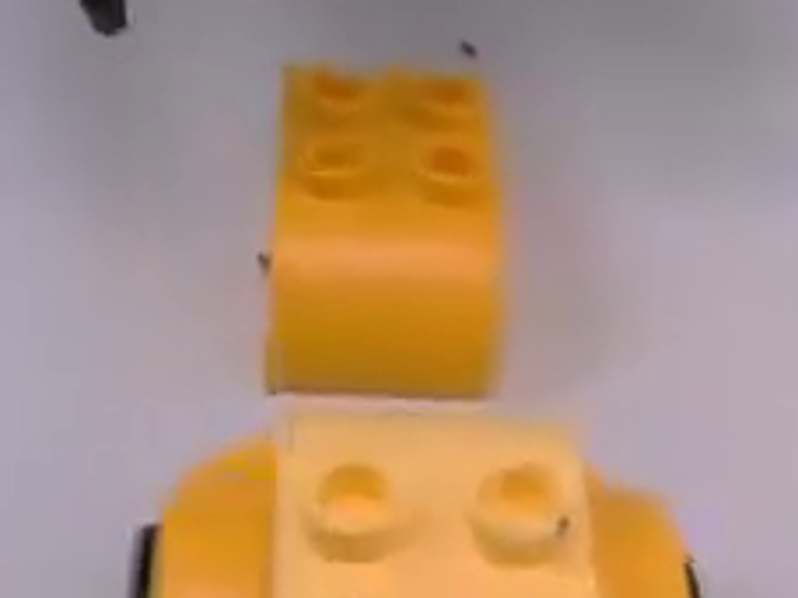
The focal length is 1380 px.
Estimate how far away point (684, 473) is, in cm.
19.0
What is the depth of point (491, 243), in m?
0.187
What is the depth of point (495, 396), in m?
0.197
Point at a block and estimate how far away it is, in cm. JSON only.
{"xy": [390, 194], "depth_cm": 19.0}
